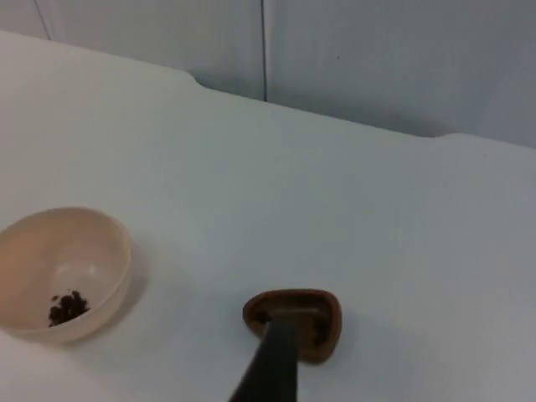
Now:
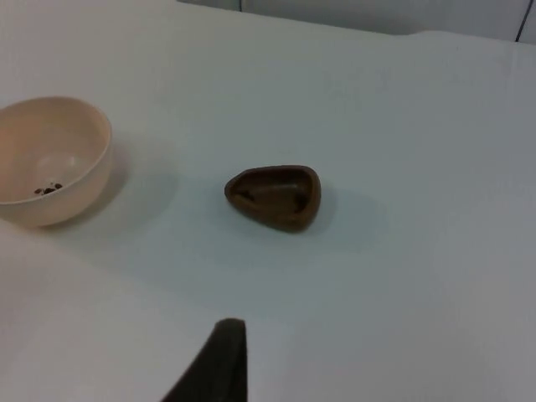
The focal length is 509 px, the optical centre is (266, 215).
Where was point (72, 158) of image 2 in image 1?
[91, 264]
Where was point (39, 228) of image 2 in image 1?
[54, 344]
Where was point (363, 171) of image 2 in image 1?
[385, 292]
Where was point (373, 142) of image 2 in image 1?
[396, 258]
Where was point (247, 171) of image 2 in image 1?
[266, 293]
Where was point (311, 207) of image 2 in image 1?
[331, 340]
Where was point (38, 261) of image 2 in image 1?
[51, 384]
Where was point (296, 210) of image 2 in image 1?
[316, 339]
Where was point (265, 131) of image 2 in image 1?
[285, 238]
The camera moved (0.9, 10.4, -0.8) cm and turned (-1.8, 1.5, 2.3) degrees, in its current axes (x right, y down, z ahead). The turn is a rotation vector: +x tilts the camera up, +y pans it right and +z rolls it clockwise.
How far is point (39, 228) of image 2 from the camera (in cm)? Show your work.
Match in image 1: (54, 344)
Lens distortion: small
With the camera's turn undone = (54, 344) rotated by (1.8, -1.5, -2.3) degrees = (45, 337)
Disparity in y = 337 - 228 = 109 px
Pixels from centre = 337 - 215 = 122 px
Depth = (focal length * move down - pixels from centre * move ahead) / disparity = (509 * 10.4 - 122 * (-0.8)) / 109 = (5293.6 - (-97.6)) / 109 = 5391.2 / 109 = 49.5 cm
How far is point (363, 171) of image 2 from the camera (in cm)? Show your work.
Match in image 1: (385, 292)
Lens distortion: small
With the camera's turn undone = (385, 292) rotated by (1.8, -1.5, -2.3) degrees = (373, 271)
Disparity in y = 271 - 171 = 100 px
Pixels from centre = 271 - 215 = 56 px
Depth = (focal length * move down - pixels from centre * move ahead) / disparity = (509 * 10.4 - 56 * (-0.8)) / 100 = (5293.6 - (-44.8)) / 100 = 5338.4 / 100 = 53.4 cm
